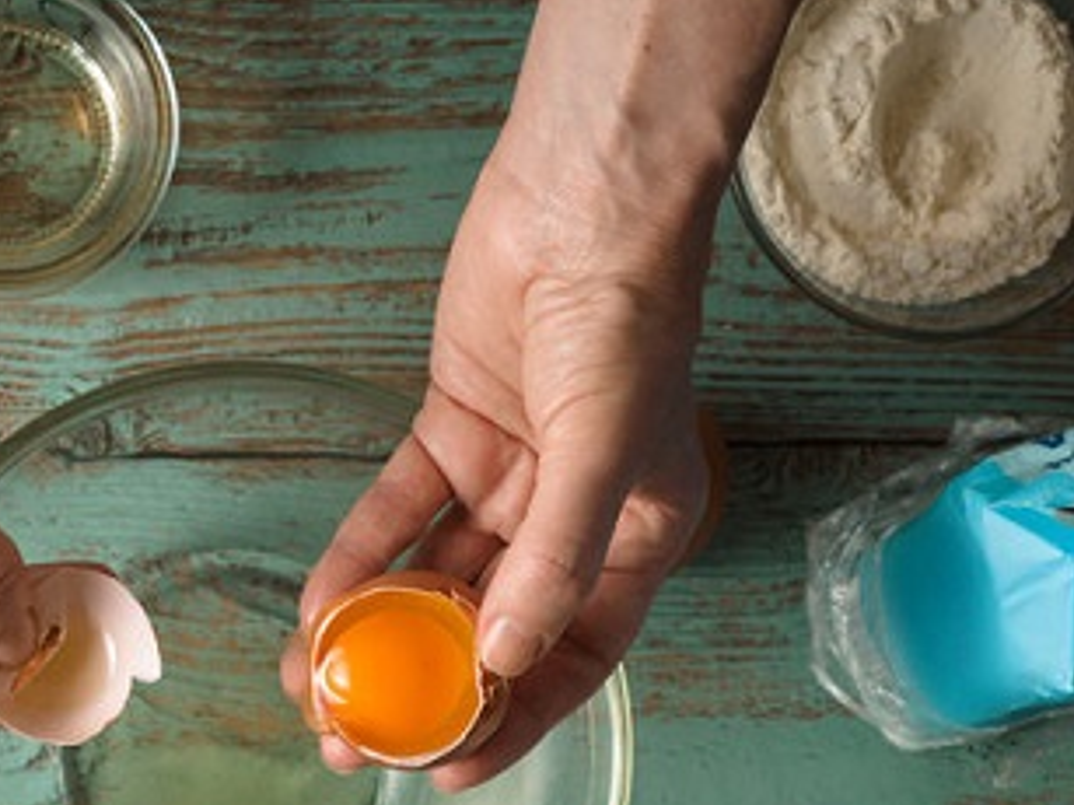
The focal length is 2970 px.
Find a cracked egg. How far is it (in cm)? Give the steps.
Position in the image: (75, 659)
Edge pixels: (19, 729), (124, 586)
Size in the image = √((124 − 19)² + (729 − 586)²) = 177 px
Real size ≈ 4.7 cm
Depth = focal length × real size ÷ size in the image = 2970 × 4.7 ÷ 177 = 78.9 cm
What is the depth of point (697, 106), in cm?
72.4
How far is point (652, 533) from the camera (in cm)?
76.7
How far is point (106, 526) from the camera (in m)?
0.833
